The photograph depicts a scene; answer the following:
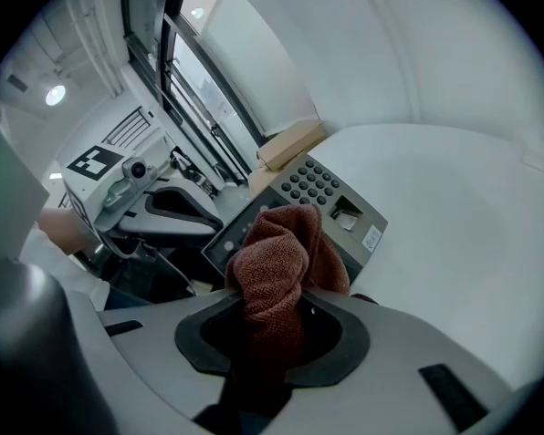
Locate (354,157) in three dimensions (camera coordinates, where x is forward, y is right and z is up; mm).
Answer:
(301, 208, 152)

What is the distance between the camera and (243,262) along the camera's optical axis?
0.286ft

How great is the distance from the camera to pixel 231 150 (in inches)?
77.16

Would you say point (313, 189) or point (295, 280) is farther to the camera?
point (313, 189)

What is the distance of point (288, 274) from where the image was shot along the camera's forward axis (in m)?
0.079

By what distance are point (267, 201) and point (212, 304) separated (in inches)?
3.85

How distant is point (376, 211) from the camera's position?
130 mm

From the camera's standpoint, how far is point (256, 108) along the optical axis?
1097 millimetres

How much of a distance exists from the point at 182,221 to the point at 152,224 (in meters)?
0.029

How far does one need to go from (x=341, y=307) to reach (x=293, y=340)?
1.61 inches

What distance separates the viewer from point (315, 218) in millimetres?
105

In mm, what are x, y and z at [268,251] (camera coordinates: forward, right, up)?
(86, -2, -21)

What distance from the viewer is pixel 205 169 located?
127.32 inches

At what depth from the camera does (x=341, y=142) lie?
38.5 cm

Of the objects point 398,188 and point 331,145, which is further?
point 331,145

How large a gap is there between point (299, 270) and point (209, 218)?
10.0cm

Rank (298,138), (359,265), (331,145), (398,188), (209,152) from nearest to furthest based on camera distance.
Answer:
(359,265), (398,188), (331,145), (298,138), (209,152)

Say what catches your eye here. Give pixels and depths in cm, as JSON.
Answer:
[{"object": "bunched reddish-brown cloth", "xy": [280, 259], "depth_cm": 8.2}]
